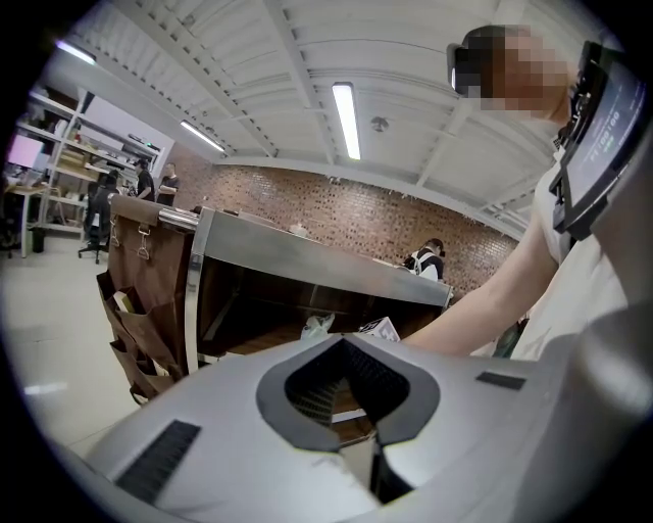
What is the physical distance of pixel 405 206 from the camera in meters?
2.439

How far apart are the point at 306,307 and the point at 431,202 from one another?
2798 millimetres

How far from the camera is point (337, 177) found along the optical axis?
260.3 centimetres

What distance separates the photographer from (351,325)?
0.691m

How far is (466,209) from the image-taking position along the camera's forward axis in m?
2.207

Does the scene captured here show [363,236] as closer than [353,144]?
No

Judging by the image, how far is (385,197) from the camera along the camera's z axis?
2499 millimetres

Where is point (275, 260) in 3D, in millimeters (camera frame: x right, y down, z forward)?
(-96, 2, 261)

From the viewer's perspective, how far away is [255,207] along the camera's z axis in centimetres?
281.4

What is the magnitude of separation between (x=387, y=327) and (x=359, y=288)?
103 millimetres

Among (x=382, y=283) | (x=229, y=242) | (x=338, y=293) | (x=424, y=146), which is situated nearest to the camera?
(x=229, y=242)

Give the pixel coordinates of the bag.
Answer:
(317, 328)

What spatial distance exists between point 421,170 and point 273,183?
8.937 feet

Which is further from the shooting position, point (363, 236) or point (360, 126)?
point (363, 236)

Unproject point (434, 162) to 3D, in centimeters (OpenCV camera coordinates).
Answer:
(143.4, -134.5, 169.7)

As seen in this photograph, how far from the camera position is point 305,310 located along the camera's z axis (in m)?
0.714

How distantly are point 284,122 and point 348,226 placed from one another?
2026 mm

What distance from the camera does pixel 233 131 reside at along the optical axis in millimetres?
2143
